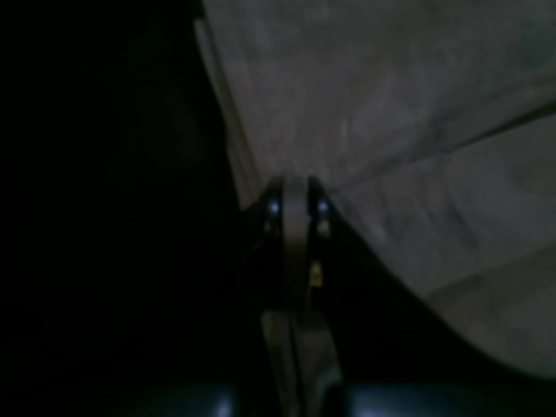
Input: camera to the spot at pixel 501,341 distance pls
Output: approximately 12.4 centimeters
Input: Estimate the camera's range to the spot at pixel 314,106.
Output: approximately 11.7 centimeters
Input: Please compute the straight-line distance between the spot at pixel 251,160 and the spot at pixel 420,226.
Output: approximately 6.8 centimeters
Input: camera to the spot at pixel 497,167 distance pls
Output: approximately 11.3 centimeters
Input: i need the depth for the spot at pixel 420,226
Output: approximately 11.6 centimeters
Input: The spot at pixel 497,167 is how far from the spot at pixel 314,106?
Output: approximately 7.2 centimeters
